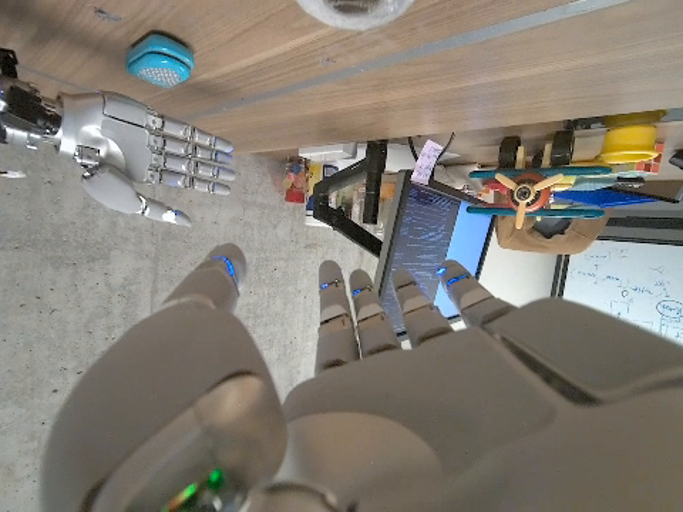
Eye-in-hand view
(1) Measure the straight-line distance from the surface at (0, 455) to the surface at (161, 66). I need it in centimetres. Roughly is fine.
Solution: Roughly 86 centimetres in a straight line.
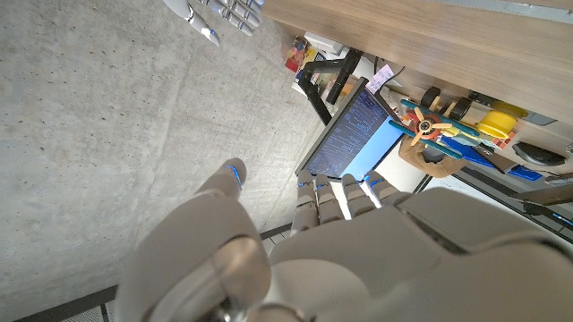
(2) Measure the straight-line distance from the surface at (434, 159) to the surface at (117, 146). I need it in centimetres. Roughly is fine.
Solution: Roughly 198 centimetres in a straight line.
